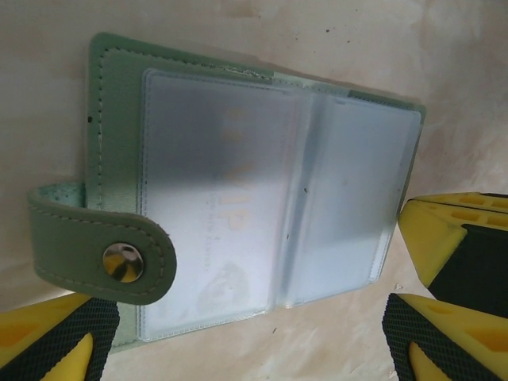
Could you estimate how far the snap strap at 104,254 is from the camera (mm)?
Roughly 69 mm.
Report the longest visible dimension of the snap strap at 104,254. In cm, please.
Roughly 3.9 cm.
